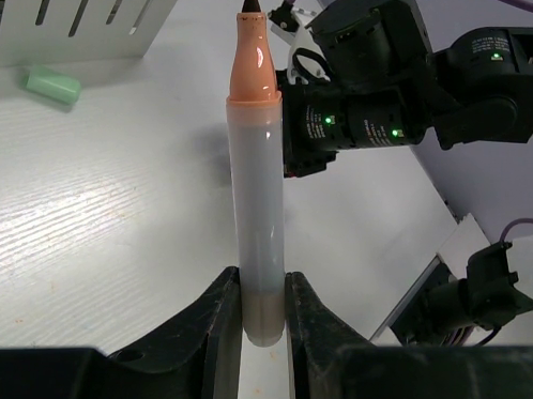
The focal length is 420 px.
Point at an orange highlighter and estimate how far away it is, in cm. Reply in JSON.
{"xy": [253, 105], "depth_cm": 10.2}
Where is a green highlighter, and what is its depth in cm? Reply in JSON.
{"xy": [46, 81], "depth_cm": 34.8}
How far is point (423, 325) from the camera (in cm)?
56.5
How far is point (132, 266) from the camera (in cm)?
35.2
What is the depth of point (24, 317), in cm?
28.9
